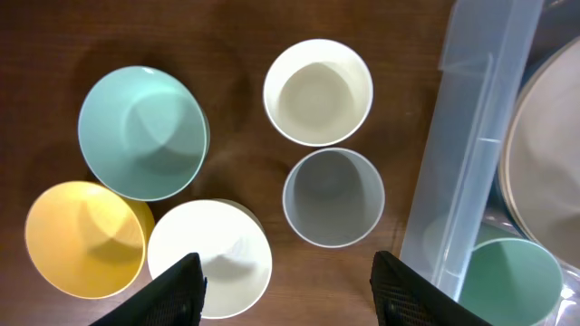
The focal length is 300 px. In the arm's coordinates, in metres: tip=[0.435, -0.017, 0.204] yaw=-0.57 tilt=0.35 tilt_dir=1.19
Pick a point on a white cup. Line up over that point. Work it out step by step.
White cup: at (319, 81)
Going straight down, the gripper lands at: (304, 173)
Error right in the image ~ 0.013 m
Error up in the image ~ 0.089 m
Image right, in the arm's axes = (cos(yaw), sin(yaw)) = (cos(-0.57), sin(-0.57)) = (0.842, -0.540)
Image up, in the arm's axes = (-sin(yaw), cos(yaw)) = (0.540, 0.842)
Move = error right * image right + error up * image up = 0.013 * (0.842, -0.540) + 0.089 * (0.540, 0.842) = (0.059, 0.068) m
Goal = tip + move = (0.435, -0.017) + (0.059, 0.068) = (0.494, 0.051) m
Distance to move = sqrt(0.059**2 + 0.068**2) = 0.090 m
Already lined up (within 0.02 m)? 0.090 >= 0.02, so no
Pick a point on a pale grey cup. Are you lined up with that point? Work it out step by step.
Pale grey cup: at (333, 196)
Going straight down, the gripper lands at: (304, 173)
Error right in the image ~ 0.030 m
Error up in the image ~ -0.023 m
Image right, in the arm's axes = (cos(yaw), sin(yaw)) = (cos(-0.57), sin(-0.57)) = (0.842, -0.540)
Image up, in the arm's axes = (-sin(yaw), cos(yaw)) = (0.540, 0.842)
Move = error right * image right + error up * image up = 0.030 * (0.842, -0.540) + (-0.023) * (0.540, 0.842) = (0.013, -0.036) m
Goal = tip + move = (0.435, -0.017) + (0.013, -0.036) = (0.448, -0.053) m
Distance to move = sqrt(0.013**2 + (-0.036)**2) = 0.038 m
Lined up (within 0.02 m)? 0.038 >= 0.02, so no
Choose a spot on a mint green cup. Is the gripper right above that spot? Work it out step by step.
Mint green cup: at (143, 127)
Going straight down, the gripper lands at: (304, 173)
Error right in the image ~ -0.168 m
Error up in the image ~ 0.044 m
Image right, in the arm's axes = (cos(yaw), sin(yaw)) = (cos(-0.57), sin(-0.57)) = (0.842, -0.540)
Image up, in the arm's axes = (-sin(yaw), cos(yaw)) = (0.540, 0.842)
Move = error right * image right + error up * image up = -0.168 * (0.842, -0.540) + 0.044 * (0.540, 0.842) = (-0.118, 0.128) m
Goal = tip + move = (0.435, -0.017) + (-0.118, 0.128) = (0.317, 0.111) m
Distance to move = sqrt((-0.118)**2 + 0.128**2) = 0.174 m
Lined up (within 0.02 m)? 0.174 >= 0.02, so no
